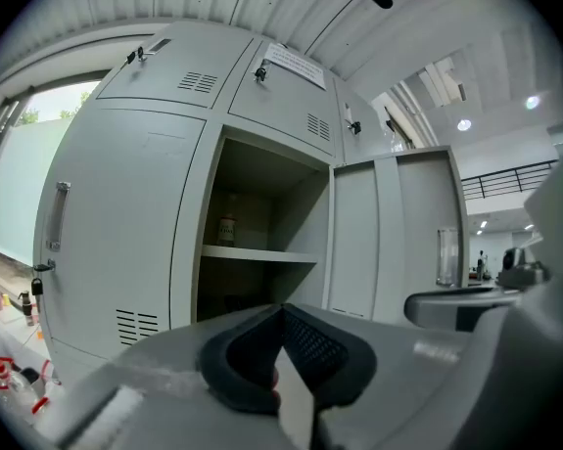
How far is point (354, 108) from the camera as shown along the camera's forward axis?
0.42 metres

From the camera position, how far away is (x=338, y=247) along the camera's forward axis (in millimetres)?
294

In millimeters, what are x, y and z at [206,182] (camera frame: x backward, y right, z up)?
(-198, -111, 63)

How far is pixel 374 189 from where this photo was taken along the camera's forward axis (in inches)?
10.14

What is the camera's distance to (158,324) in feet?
0.47

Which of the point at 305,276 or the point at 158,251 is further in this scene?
the point at 305,276

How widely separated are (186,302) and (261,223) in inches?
19.18

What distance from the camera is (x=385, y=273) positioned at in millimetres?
216

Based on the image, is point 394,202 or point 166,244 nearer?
point 166,244

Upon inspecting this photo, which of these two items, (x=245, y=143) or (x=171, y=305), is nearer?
(x=171, y=305)

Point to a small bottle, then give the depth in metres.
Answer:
[225,231], 0.507 metres

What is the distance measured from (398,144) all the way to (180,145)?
44.71 inches

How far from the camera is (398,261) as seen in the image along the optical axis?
0.669 ft

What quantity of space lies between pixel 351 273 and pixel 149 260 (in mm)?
333

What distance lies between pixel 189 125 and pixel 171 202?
0.435 feet

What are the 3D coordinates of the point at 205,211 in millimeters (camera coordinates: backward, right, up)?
(-207, -115, 20)

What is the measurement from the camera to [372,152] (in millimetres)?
421

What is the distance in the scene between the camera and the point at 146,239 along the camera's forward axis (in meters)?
0.15
